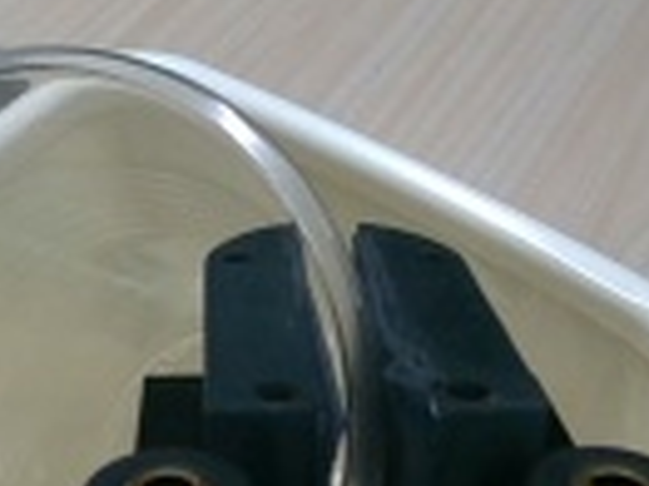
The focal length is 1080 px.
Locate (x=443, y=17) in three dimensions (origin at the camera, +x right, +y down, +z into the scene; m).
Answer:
(0.051, -0.099, 0.478)

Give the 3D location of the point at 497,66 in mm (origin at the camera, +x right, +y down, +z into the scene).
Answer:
(71, -74, 458)

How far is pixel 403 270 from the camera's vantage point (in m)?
0.108

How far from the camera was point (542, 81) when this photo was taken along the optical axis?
0.451m

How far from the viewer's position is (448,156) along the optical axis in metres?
0.426

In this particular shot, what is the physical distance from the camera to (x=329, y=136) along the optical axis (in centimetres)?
22.4

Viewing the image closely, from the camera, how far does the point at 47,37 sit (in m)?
0.477

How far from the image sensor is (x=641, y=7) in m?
0.480

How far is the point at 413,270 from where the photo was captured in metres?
0.108

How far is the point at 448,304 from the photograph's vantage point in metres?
0.097

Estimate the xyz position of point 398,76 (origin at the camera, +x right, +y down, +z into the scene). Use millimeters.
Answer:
(30, -69, 455)

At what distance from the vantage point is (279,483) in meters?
0.080
